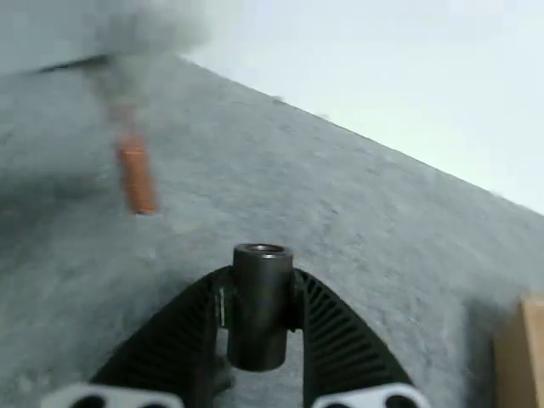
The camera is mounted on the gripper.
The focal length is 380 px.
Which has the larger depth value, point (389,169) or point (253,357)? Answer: Point (389,169)
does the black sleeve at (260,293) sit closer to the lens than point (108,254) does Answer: Yes
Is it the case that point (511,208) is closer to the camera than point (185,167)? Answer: No
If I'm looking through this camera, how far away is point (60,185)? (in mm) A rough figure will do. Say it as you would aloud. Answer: Two hundred eighty-five millimetres
